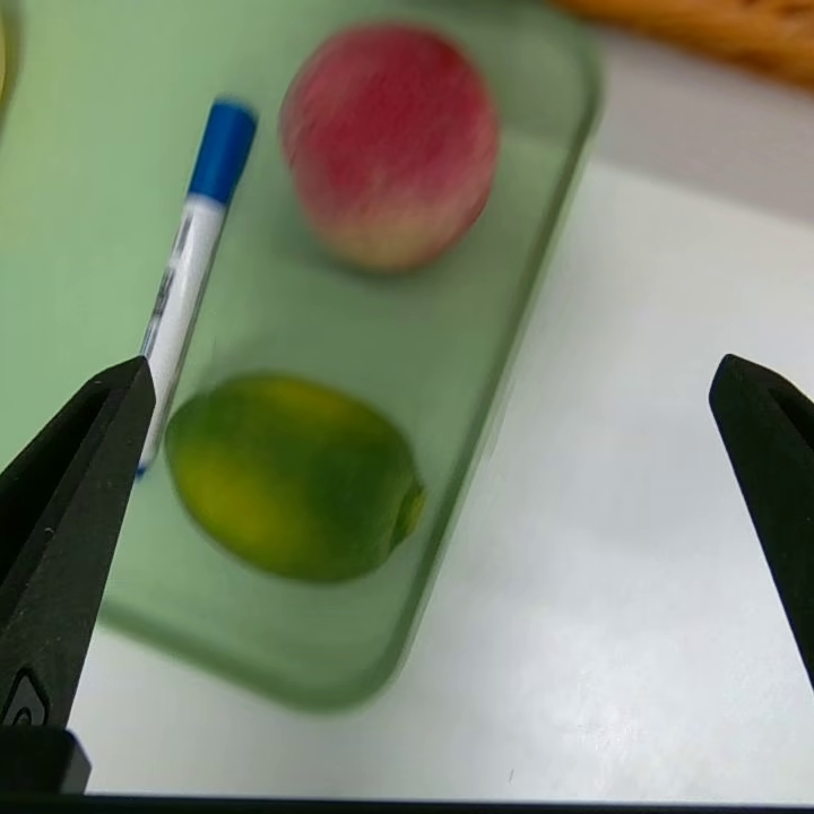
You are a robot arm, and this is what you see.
- Estimate the width of the lime: is it below 5 inches?
- yes
- In this photo, would you say the lime is down or up from the peach?
- down
